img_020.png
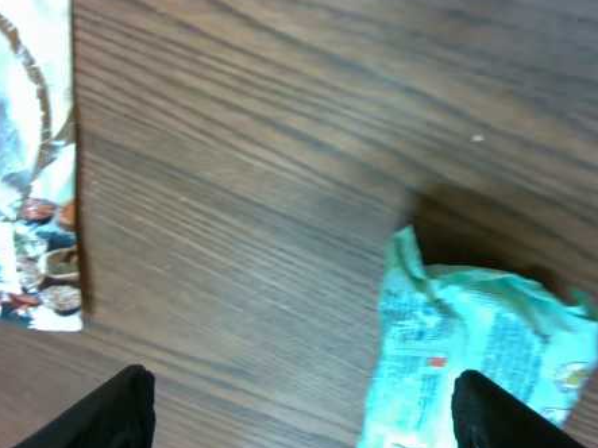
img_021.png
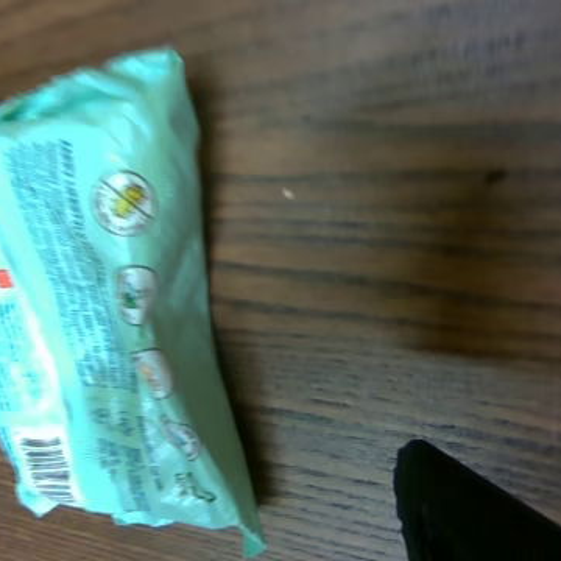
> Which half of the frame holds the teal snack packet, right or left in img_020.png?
Right
